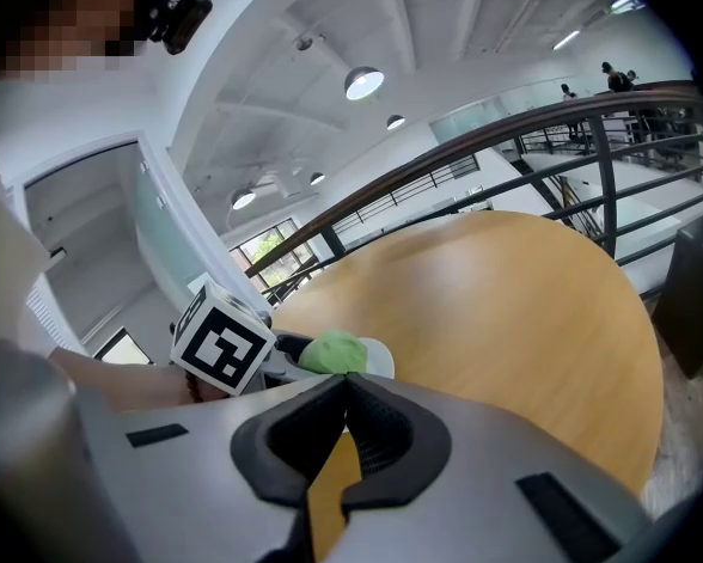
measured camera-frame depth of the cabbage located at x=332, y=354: 0.2 m.
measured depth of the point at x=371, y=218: 6.2 m.
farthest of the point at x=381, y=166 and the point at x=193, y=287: The point at x=381, y=166.
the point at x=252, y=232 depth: 4.6 m.
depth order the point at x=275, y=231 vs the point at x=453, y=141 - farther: The point at x=275, y=231.
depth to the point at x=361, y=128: 4.8 m.
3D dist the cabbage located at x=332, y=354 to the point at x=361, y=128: 6.9 m.
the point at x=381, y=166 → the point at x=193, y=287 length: 6.5 m.
